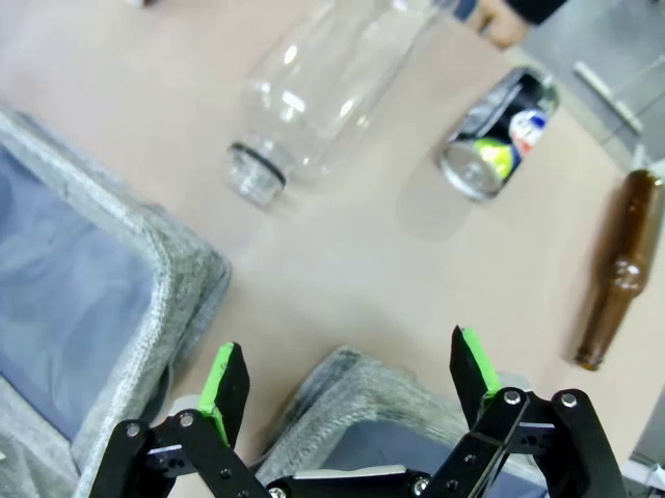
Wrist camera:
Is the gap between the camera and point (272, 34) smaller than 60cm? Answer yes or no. yes
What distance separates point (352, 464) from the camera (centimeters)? 24
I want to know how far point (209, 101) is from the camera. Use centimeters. 26
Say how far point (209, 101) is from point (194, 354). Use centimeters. 19
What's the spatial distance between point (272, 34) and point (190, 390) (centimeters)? 28
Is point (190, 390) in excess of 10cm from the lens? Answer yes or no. yes
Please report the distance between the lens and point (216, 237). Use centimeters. 25
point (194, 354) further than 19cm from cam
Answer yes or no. yes
